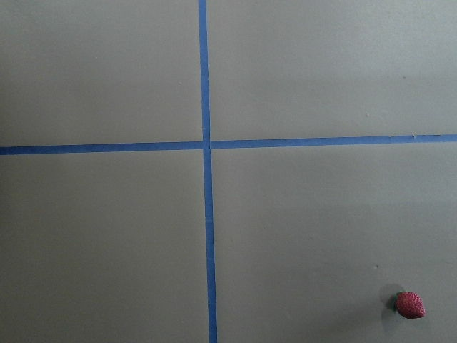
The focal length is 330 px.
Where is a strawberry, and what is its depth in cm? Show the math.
Pixel: (408, 303)
Edge pixels: (410, 291), (410, 318)
Apparent span = 318 − 291 = 27 px
True span ≈ 3.0 cm
Distance = focal length × true span ÷ apparent span = 330 × 3.0 ÷ 27 = 36.7 cm
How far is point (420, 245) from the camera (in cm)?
41.8
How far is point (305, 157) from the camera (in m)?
0.417
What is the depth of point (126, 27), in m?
0.415
